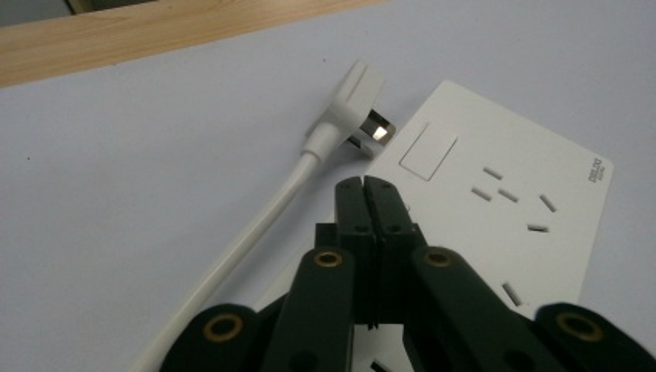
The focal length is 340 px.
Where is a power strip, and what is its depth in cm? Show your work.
Pixel: (502, 185)
Edges: (412, 117), (588, 257)
Apparent span = √((588 - 412)² + (257 - 117)²) = 225 px
True span ≈ 8.5 cm
Distance from the camera = focal length · true span / apparent span = 340 · 8.5 / 225 = 12.8 cm
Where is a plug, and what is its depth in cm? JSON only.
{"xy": [348, 117], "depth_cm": 14.1}
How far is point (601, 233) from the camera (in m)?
0.154
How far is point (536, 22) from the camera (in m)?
0.249
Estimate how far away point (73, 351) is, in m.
0.114
